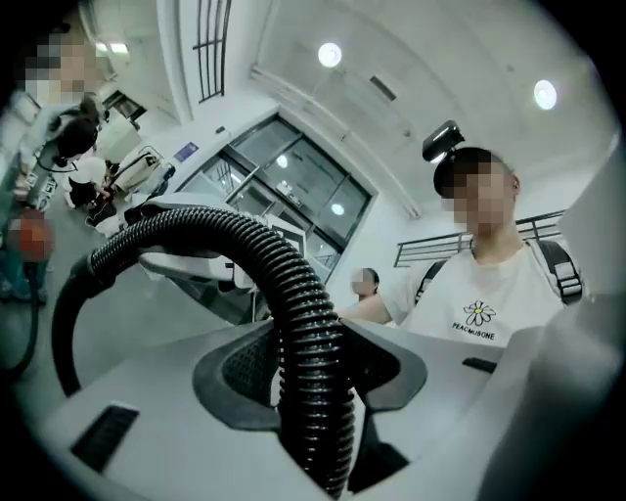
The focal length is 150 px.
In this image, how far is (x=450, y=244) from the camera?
2.667 metres

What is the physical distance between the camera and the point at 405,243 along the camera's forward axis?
3.879 m

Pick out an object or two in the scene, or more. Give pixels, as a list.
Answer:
- hose (292,303)

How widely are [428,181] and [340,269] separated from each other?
363.1 centimetres

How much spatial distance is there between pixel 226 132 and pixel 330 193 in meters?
2.859

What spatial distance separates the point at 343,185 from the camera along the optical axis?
3997 millimetres

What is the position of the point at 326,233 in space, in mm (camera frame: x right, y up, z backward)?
(320, 347, -3439)

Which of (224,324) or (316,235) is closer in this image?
(224,324)

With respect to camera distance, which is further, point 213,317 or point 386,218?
point 386,218

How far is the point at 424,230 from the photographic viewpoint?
3.553 m

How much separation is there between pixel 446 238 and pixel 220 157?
5548 mm

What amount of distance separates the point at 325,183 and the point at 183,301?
4014 mm

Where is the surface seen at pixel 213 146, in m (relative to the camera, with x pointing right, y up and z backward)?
(-2.014, 2.085, -2.348)

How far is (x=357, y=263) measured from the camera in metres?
3.435

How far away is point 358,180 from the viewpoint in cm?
403.3

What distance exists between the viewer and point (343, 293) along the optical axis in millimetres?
3221

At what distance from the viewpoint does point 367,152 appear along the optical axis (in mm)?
3379
